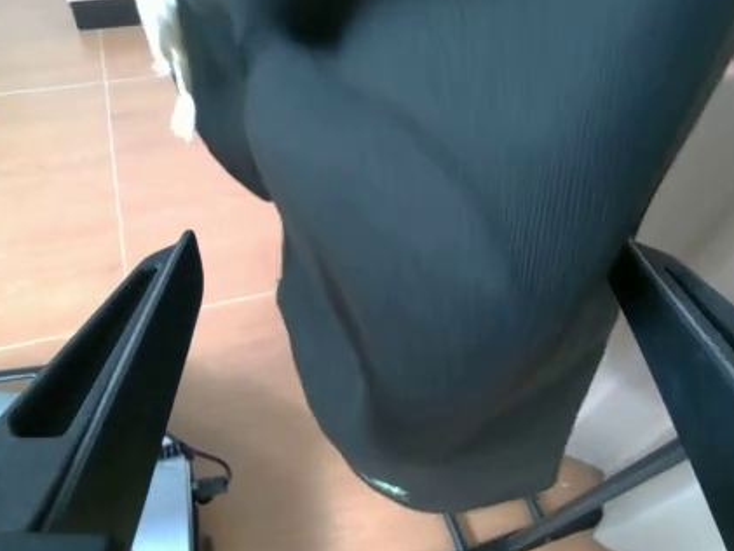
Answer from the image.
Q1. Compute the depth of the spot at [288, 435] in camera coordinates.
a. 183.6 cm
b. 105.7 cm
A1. b

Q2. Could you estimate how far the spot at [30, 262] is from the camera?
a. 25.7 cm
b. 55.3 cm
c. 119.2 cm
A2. c

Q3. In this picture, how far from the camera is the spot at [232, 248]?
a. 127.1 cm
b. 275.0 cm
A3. a

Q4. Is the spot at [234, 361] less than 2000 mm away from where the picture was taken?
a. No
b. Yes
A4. b

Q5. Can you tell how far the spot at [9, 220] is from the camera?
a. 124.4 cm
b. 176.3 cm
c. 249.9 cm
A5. a

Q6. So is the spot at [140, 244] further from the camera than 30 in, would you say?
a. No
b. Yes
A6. b

